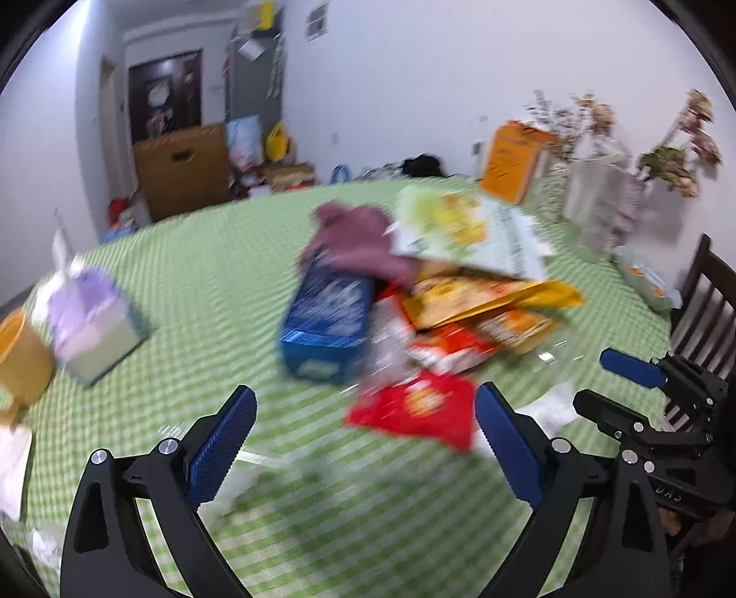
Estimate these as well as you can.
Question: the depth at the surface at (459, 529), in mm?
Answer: The z-distance from the camera to the surface at (459, 529) is 138 millimetres.

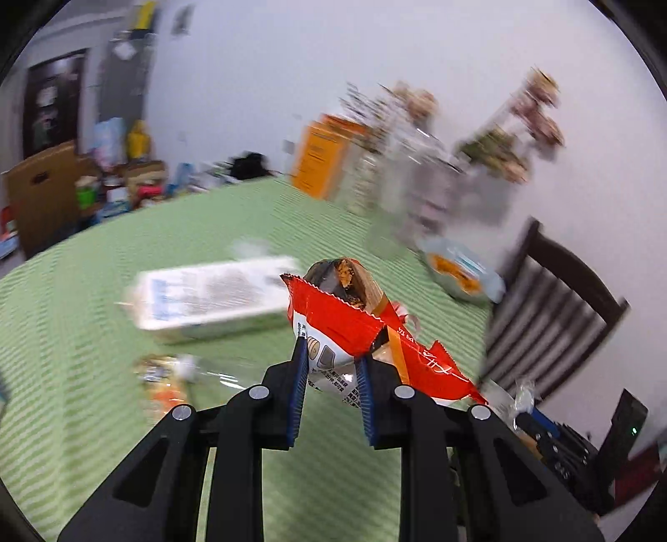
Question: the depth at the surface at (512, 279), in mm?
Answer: The z-distance from the camera to the surface at (512, 279) is 505 millimetres.

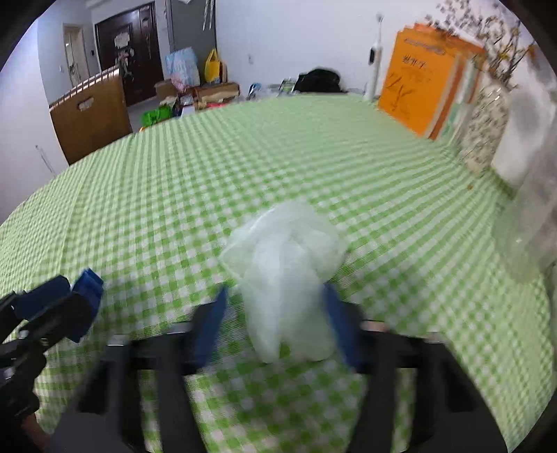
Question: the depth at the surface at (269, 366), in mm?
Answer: The z-distance from the camera to the surface at (269, 366) is 107 millimetres.

